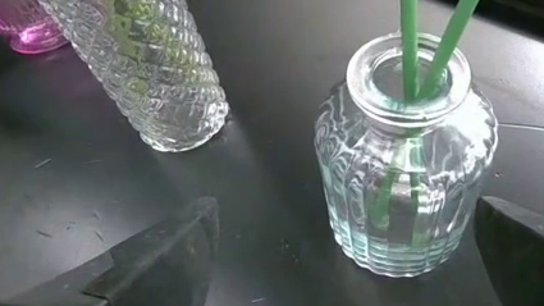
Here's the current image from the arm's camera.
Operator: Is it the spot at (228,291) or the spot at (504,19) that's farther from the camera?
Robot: The spot at (504,19)
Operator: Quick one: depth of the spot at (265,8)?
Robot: 0.314 m
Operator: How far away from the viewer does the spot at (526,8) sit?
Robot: 0.252 m
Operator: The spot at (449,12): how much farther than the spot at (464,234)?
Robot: 0.087 m
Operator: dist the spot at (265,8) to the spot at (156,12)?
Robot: 0.144 m
